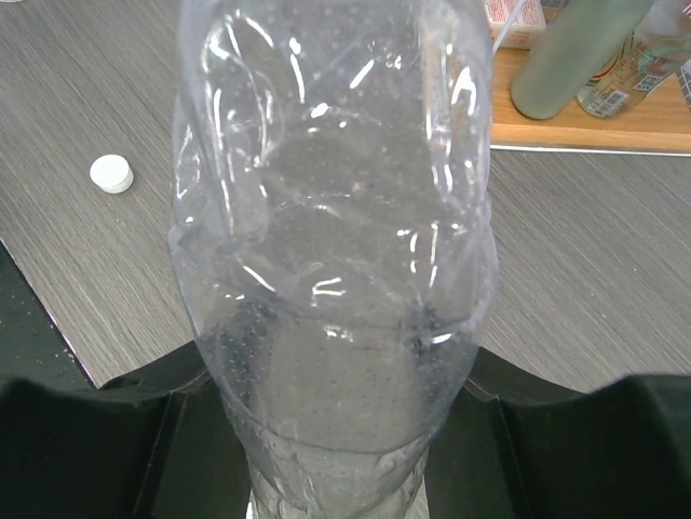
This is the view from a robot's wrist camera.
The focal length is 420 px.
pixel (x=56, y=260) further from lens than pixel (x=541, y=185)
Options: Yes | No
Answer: No
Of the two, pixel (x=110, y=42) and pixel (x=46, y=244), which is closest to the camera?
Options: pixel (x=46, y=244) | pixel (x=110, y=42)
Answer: pixel (x=46, y=244)
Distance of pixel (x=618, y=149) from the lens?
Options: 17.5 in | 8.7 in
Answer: 17.5 in
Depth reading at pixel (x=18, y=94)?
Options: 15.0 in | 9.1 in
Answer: 15.0 in
